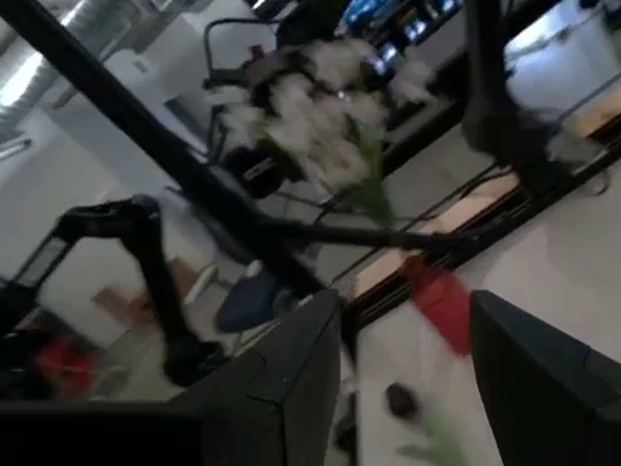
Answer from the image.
Need the closer of point 251,317 and the small red vase at 445,308 to the camera.
=> the small red vase at 445,308
What distance separates point 251,317 from the small red vase at 445,308? In feet, please.
=> 5.3 feet
Point 577,386 — depth? In feet, please.
=> 0.2 feet
How far away does point 91,64 sit from the point where this was shot? In feet, please.
=> 1.9 feet
Measure the straight-line distance from point 124,317 to point 73,341. In feet, please.
=> 1.6 feet
Along the viewing direction, how far away is point 7,217? In feet, please.
=> 15.8 feet
Point 7,217 is how far from point 581,268? In feet, please.
=> 17.7 feet
